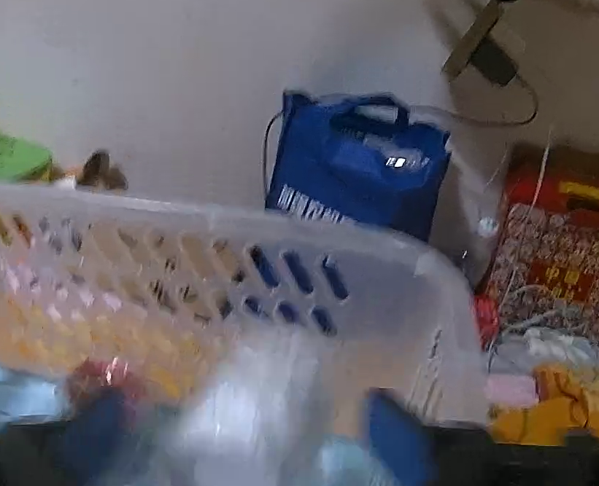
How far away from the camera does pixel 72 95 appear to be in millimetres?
926

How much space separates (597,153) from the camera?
791 mm

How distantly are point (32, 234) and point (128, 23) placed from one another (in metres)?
0.71

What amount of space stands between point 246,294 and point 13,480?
190 millimetres

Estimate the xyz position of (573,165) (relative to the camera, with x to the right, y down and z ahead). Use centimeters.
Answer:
(45.1, -13.1, 80.9)

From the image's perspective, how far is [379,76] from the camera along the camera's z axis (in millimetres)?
819

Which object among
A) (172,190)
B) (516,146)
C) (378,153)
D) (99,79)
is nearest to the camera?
(378,153)

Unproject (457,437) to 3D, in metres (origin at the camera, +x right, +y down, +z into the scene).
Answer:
(0.029, 0.034, 0.091)

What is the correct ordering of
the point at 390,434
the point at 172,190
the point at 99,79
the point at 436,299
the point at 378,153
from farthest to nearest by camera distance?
the point at 172,190, the point at 99,79, the point at 378,153, the point at 436,299, the point at 390,434

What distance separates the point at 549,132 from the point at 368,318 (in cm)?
69.1

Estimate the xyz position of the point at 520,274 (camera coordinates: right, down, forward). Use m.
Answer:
(0.376, 0.050, 0.870)

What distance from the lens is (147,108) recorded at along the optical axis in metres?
0.92

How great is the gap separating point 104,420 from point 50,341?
183 mm

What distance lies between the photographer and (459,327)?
18.5 cm

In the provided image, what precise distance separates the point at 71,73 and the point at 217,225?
821 mm

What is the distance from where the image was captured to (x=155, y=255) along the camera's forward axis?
0.832 feet

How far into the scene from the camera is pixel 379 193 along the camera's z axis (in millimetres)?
732

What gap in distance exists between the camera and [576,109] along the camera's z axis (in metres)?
0.77

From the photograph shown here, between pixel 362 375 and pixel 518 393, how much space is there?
0.55m

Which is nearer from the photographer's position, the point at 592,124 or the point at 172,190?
the point at 592,124

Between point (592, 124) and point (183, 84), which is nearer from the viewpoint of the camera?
point (592, 124)

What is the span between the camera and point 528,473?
0.08 metres

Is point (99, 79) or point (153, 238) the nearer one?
point (153, 238)
